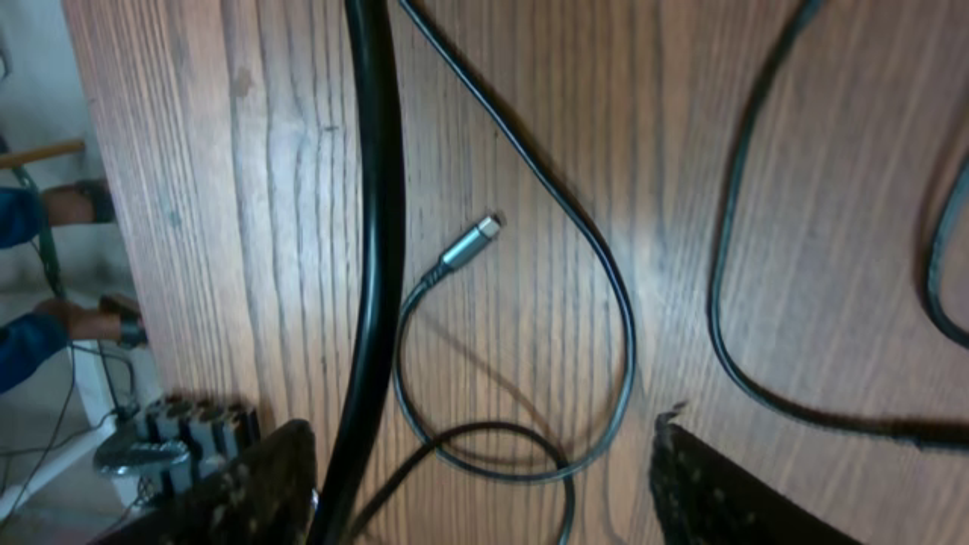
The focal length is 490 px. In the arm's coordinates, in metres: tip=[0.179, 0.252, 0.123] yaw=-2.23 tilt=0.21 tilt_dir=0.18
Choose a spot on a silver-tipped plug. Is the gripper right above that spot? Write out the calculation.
Silver-tipped plug: at (476, 239)
Going straight down, the gripper lands at: (529, 260)
Error right in the picture ≈ -0.024 m
Error up in the picture ≈ 0.009 m
Picture right, in the arm's axes = (cos(yaw), sin(yaw)) = (cos(-2.23), sin(-2.23)) = (-0.612, -0.790)
Picture up, in the arm's axes = (-sin(yaw), cos(yaw)) = (0.790, -0.612)
Move = error right * picture right + error up * picture up = -0.024 * (-0.612, -0.790) + 0.009 * (0.790, -0.612) = (0.022, 0.013) m
New position = tip + move = (0.179, 0.252) + (0.022, 0.013) = (0.201, 0.265) m
Distance to move = sqrt(0.022^2 + 0.013^2) = 0.026 m
Lined up (within 0.02 m)? 0.026 >= 0.02, so no
